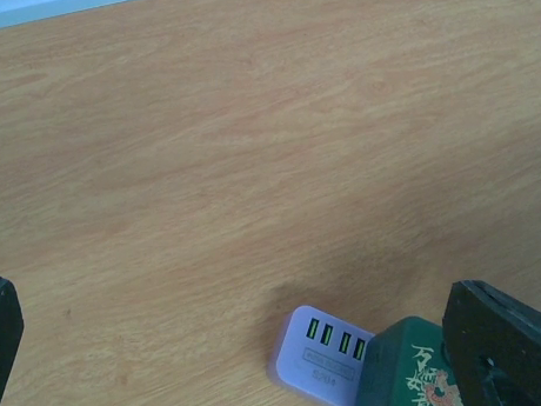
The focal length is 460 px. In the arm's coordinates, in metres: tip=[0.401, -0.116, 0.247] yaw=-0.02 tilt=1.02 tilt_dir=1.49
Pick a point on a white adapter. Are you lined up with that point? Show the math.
White adapter: at (319, 355)
Going straight down, the gripper lands at: (196, 389)
Offset right in the image ≈ 0.074 m
Offset up in the image ≈ 0.017 m
Image right, in the arm's axes = (cos(yaw), sin(yaw)) = (cos(-0.02), sin(-0.02)) = (1.000, -0.020)
Image up, in the arm's axes = (-sin(yaw), cos(yaw)) = (0.020, 1.000)
Move = offset right · image right + offset up · image up = 0.074 · (1.000, -0.020) + 0.017 · (0.020, 1.000) = (0.074, 0.016) m
Goal = tip + move = (0.401, -0.116) + (0.074, 0.016) = (0.475, -0.100) m
Distance to move = √(0.074² + 0.016²) = 0.076 m
Lined up (within 0.02 m)? 0.076 ≥ 0.02, so no
